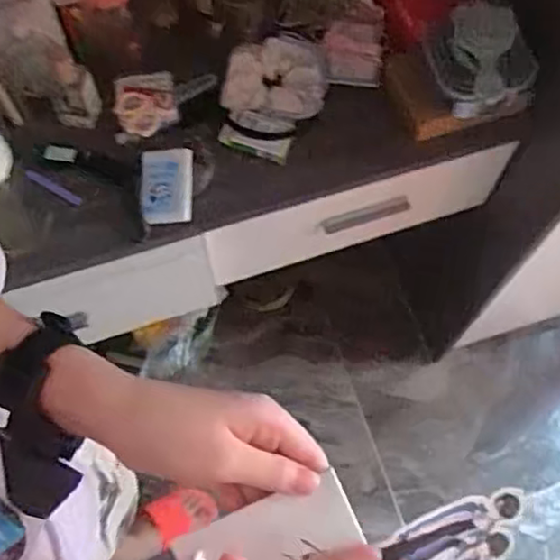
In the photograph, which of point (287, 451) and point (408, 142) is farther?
point (408, 142)

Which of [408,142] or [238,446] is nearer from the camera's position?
[238,446]

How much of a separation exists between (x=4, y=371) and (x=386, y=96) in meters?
0.543

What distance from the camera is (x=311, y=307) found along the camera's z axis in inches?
54.53

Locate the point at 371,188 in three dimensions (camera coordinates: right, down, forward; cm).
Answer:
(10.9, -11.0, 76.3)

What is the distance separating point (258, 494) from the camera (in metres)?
0.372

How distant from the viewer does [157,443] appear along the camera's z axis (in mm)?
354

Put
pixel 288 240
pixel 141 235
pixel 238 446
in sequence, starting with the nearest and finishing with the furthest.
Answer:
pixel 238 446, pixel 141 235, pixel 288 240

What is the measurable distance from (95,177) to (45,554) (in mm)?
395

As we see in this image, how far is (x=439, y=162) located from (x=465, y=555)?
0.492m

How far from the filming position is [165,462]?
0.358 metres

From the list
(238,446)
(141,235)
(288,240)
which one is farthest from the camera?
(288,240)

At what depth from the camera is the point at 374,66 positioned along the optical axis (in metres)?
0.752

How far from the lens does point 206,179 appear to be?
0.716 meters

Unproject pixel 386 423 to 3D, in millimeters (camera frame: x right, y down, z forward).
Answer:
(230, 305, 1406)

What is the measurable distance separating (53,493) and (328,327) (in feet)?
3.394

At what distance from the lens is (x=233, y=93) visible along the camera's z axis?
74.3 centimetres

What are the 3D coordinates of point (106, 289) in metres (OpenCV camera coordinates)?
(-0.189, 0.008, 0.726)

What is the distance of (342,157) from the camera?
75.3cm

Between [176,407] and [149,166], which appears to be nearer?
[176,407]

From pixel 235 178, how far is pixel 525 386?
3.170 ft

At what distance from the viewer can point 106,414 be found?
362 mm

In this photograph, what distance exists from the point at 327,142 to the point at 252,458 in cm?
48.2
